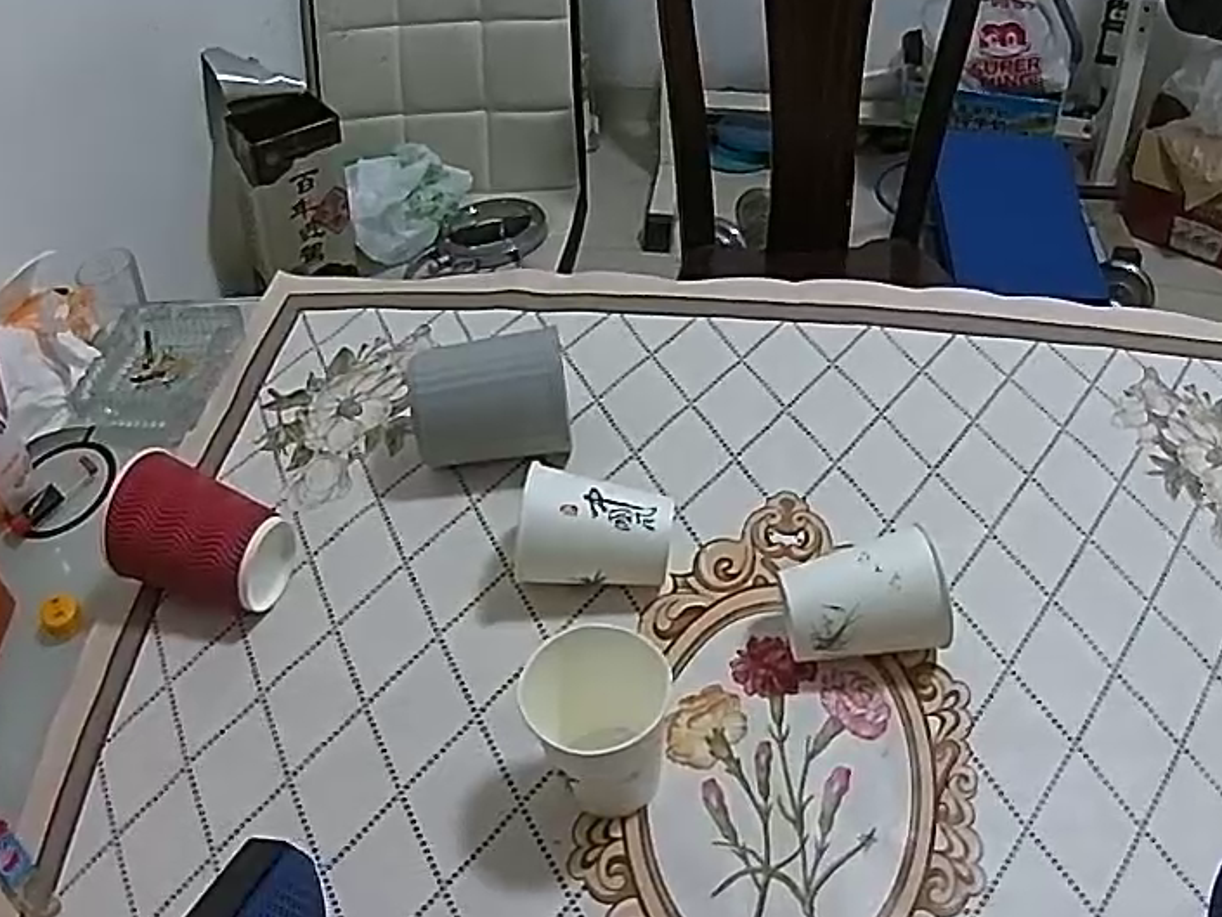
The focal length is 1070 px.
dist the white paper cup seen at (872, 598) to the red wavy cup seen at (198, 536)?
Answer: 40.7 cm
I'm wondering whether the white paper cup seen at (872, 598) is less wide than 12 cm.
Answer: Yes
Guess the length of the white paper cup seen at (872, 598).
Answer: 9.0 cm
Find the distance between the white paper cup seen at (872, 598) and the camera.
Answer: 59.3 cm
